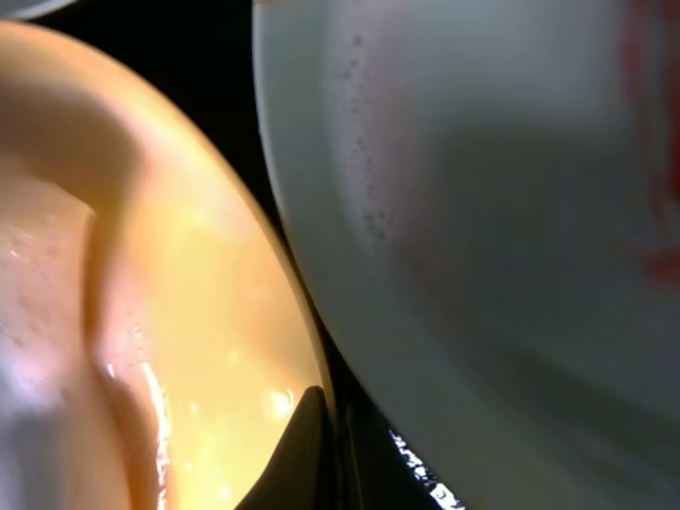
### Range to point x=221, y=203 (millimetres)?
109 mm

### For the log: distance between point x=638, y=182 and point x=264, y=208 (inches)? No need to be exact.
3 in

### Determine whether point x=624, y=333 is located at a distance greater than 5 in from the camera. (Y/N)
N

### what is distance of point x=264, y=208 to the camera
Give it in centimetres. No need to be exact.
11 cm

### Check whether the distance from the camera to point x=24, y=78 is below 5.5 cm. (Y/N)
N

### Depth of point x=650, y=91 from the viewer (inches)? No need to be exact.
3 in

